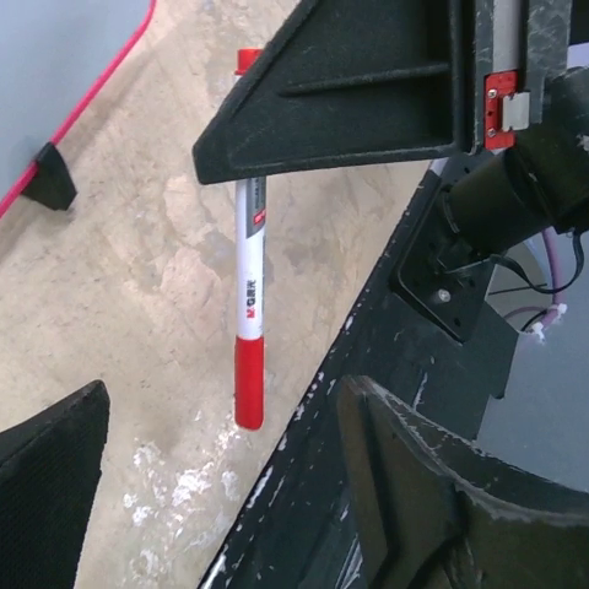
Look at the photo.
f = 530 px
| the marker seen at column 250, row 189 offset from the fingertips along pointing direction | 63 mm |
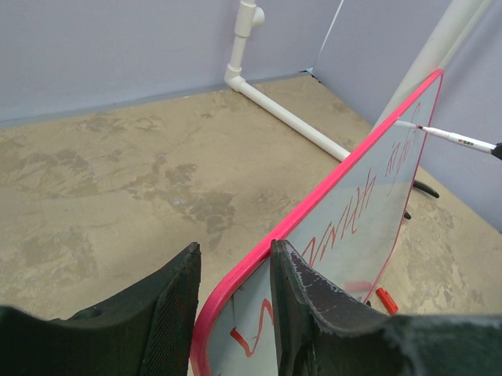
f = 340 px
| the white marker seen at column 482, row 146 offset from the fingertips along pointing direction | 185 mm |
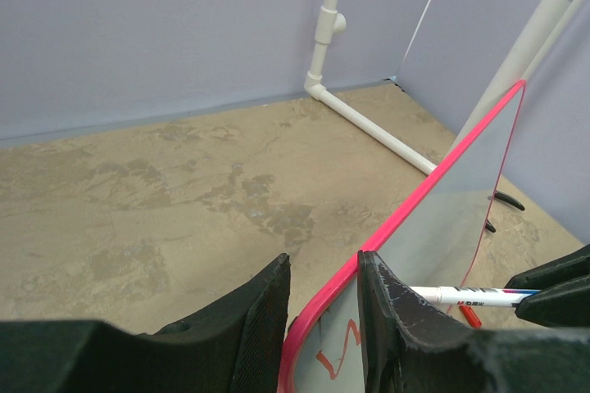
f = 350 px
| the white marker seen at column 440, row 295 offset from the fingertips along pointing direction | 13 mm |
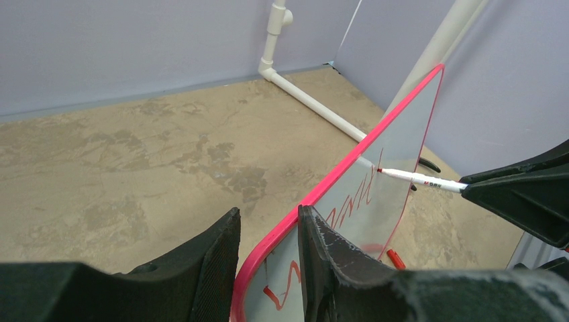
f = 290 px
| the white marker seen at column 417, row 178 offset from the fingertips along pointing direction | 92 mm |
